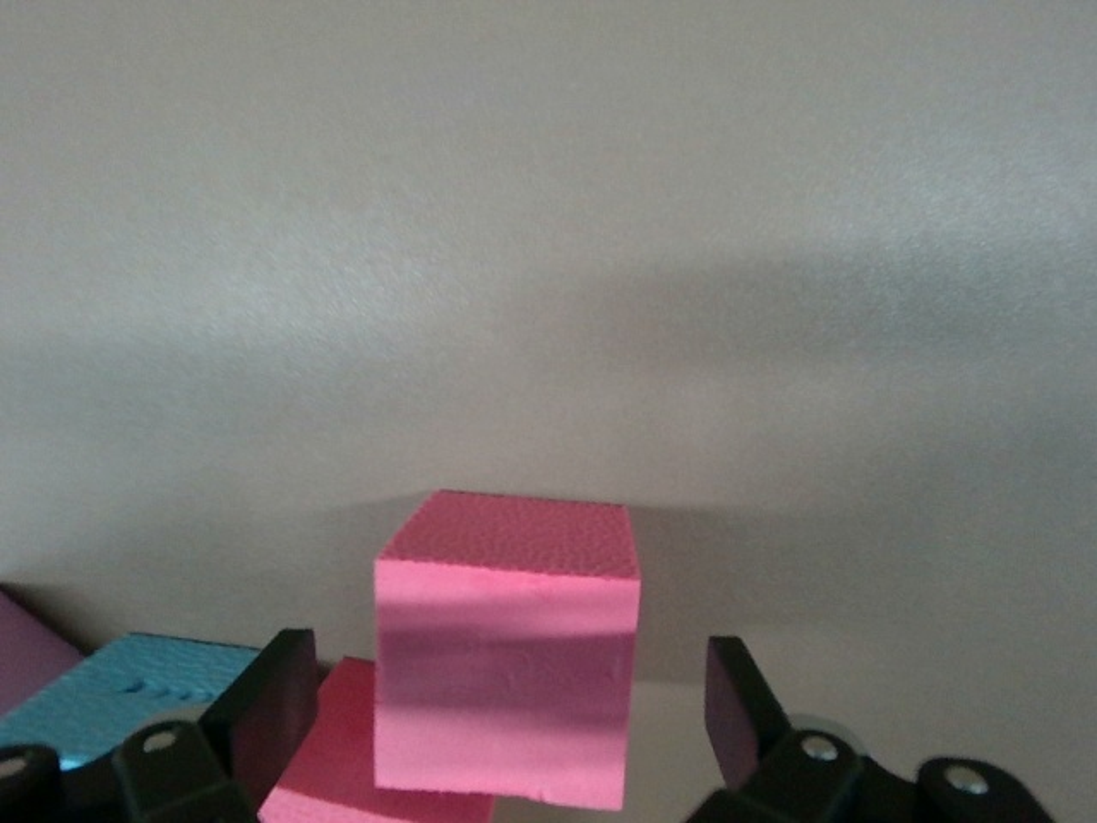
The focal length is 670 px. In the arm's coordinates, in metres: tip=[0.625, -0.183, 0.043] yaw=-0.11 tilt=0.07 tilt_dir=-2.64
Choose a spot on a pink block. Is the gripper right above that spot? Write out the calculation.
Pink block: pixel (508, 642)
Spot straight below the gripper: (512, 670)
Offset right in the image ~ 0.001 m
Offset up in the image ~ 0.013 m
Image right, in the arm's axes = (cos(yaw), sin(yaw)) = (cos(-0.11), sin(-0.11)) = (0.994, -0.110)
Image up, in the arm's axes = (-sin(yaw), cos(yaw)) = (0.110, 0.994)
Move = offset right * image right + offset up * image up = 0.001 * (0.994, -0.110) + 0.013 * (0.110, 0.994) = (0.002, 0.013) m
Target = tip + move = (0.625, -0.183) + (0.002, 0.013) = (0.627, -0.170) m
Length of the move = sqrt(0.002**2 + 0.013**2) = 0.013 m
Lined up (within 0.02 m)? 0.013 < 0.02, so yes
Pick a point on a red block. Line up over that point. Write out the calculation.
Red block: pixel (333, 774)
Spot straight below the gripper: (512, 670)
Offset right in the image ~ -0.048 m
Offset up in the image ~ -0.029 m
Image right, in the arm's axes = (cos(yaw), sin(yaw)) = (cos(-0.11), sin(-0.11)) = (0.994, -0.110)
Image up, in the arm's axes = (-sin(yaw), cos(yaw)) = (0.110, 0.994)
Move = offset right * image right + offset up * image up = -0.048 * (0.994, -0.110) + (-0.029) * (0.110, 0.994) = (-0.051, -0.024) m
Target = tip + move = (0.625, -0.183) + (-0.051, -0.024) = (0.574, -0.207) m
Length of the move = sqrt((-0.051)**2 + (-0.024)**2) = 0.056 m
Lined up already (within 0.02 m)? 0.056 >= 0.02, so no
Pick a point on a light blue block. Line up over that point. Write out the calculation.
Light blue block: pixel (119, 679)
Spot straight below the gripper: (512, 670)
Offset right in the image ~ -0.124 m
Offset up in the image ~ -0.019 m
Image right, in the arm's axes = (cos(yaw), sin(yaw)) = (cos(-0.11), sin(-0.11)) = (0.994, -0.110)
Image up, in the arm's axes = (-sin(yaw), cos(yaw)) = (0.110, 0.994)
Move = offset right * image right + offset up * image up = -0.124 * (0.994, -0.110) + (-0.019) * (0.110, 0.994) = (-0.125, -0.005) m
Target = tip + move = (0.625, -0.183) + (-0.125, -0.005) = (0.500, -0.188) m
Length of the move = sqrt((-0.125)**2 + (-0.005)**2) = 0.125 m
Lined up already (within 0.02 m)? 0.125 >= 0.02, so no
